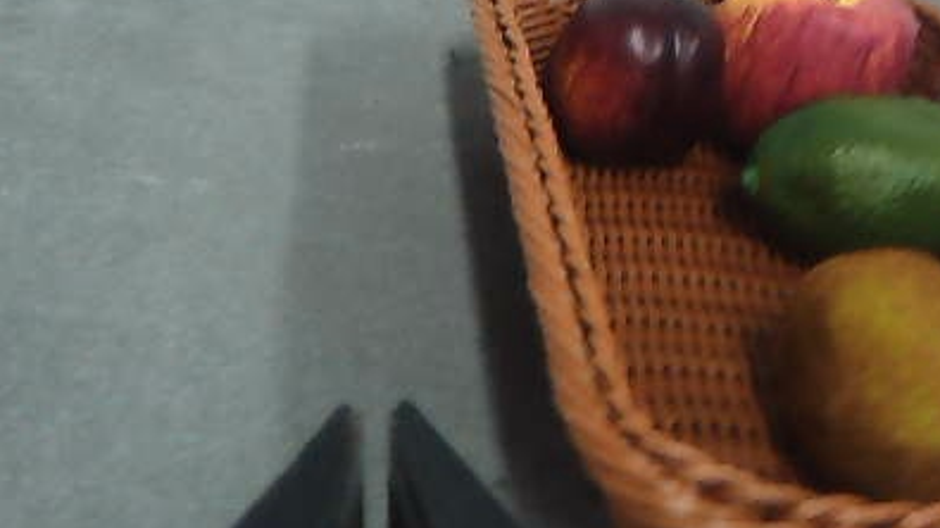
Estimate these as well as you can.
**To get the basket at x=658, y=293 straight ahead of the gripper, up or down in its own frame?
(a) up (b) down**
(b)

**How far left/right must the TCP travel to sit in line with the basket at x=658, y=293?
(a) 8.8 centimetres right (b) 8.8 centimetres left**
(a)

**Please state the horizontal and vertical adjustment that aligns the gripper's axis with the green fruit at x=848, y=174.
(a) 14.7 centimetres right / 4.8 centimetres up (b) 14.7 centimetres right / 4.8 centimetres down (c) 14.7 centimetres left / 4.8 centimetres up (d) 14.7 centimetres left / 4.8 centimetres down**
(b)

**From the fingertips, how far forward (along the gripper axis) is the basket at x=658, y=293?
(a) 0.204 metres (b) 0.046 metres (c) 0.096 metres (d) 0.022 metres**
(a)

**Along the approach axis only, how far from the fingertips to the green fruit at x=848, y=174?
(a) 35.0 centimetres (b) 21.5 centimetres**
(b)

